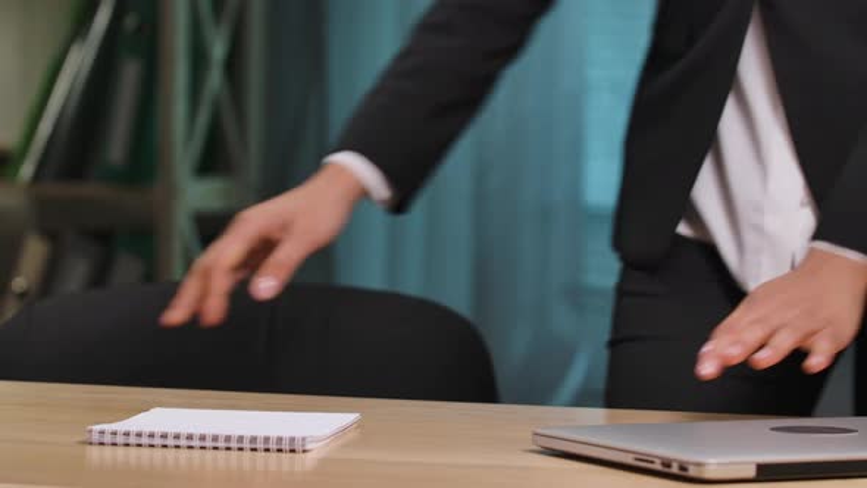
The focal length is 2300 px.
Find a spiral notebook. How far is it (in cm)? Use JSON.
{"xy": [225, 429], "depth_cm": 187.4}
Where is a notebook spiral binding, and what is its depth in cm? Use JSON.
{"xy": [197, 440], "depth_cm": 185.3}
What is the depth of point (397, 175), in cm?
244.8
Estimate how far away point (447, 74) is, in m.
2.486
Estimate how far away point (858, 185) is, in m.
2.212
